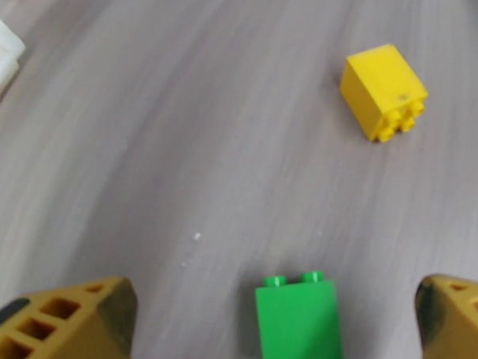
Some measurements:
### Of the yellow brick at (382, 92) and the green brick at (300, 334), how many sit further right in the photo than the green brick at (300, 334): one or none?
One

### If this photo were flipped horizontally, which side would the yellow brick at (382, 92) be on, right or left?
Left

